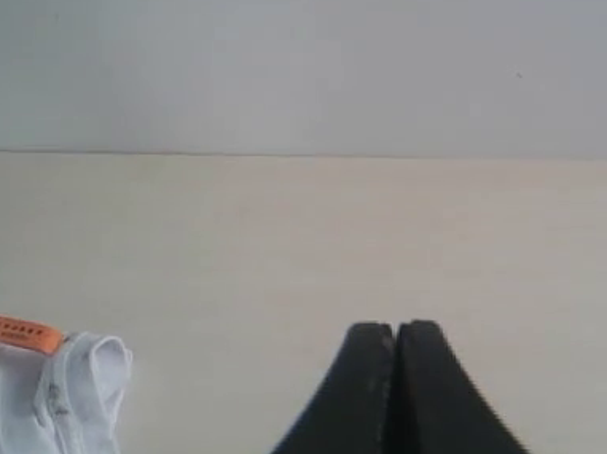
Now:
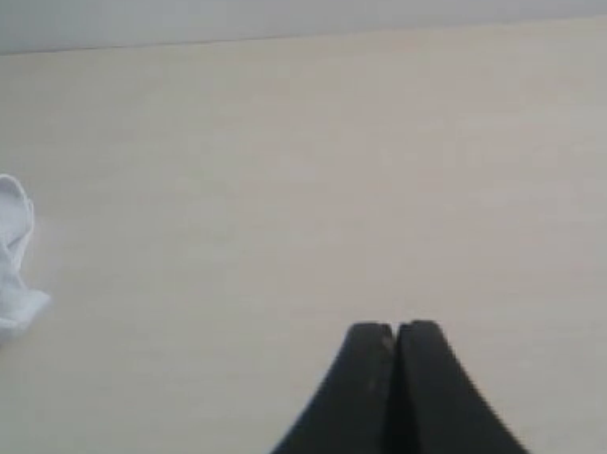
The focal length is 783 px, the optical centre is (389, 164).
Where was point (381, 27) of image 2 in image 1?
[479, 155]
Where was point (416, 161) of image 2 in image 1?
[507, 334]
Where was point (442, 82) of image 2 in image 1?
[537, 232]
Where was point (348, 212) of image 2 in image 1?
hidden
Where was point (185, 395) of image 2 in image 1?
out of view
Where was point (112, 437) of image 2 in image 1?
out of view
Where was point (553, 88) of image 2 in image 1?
out of view
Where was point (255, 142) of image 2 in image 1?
[347, 289]
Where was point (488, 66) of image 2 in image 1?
[586, 216]
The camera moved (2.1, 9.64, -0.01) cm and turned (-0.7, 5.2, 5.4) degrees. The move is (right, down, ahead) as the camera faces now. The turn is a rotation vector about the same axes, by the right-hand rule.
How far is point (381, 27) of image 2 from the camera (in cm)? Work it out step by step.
In image 1: (479, 155)
Lens distortion: small
With the camera's turn undone = (479, 155) rotated by (0.7, -5.2, -5.4) degrees = (406, 140)
Shift in y = 140 − 27 = 113 px
Pixels from centre = 140 − 164 = -24 px
Depth = (focal length × move down − pixels from centre × move ahead) / shift = (783 × 9.64 − (-24) × (-0.01)) / 113 = (7548.12 − 0.24) / 113 = 7547.88 / 113 = 66.8 cm
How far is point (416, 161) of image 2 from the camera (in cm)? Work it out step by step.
In image 1: (507, 334)
Lens distortion: small
With the camera's turn undone = (507, 334) rotated by (0.7, -5.2, -5.4) degrees = (450, 314)
Shift in y = 314 − 161 = 153 px
Pixels from centre = 314 − 164 = 150 px
Depth = (focal length × move down − pixels from centre × move ahead) / shift = (783 × 9.64 − 150 × (-0.01)) / 153 = (7548.12 − (-1.5)) / 153 = 7549.62 / 153 = 49.3 cm
